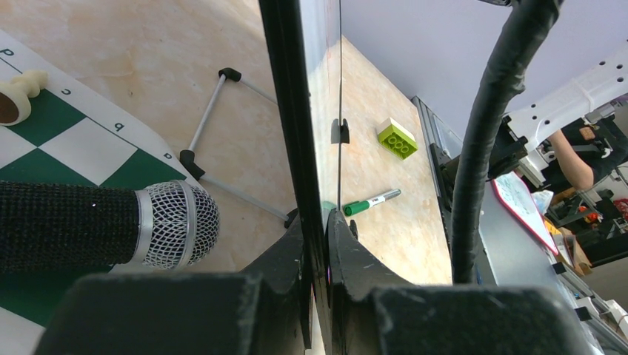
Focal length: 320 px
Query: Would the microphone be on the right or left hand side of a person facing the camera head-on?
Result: Right.
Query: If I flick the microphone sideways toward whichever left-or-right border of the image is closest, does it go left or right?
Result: Left.
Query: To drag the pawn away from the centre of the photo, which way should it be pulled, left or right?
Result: Left.
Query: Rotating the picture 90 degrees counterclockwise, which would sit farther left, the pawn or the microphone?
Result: The pawn.
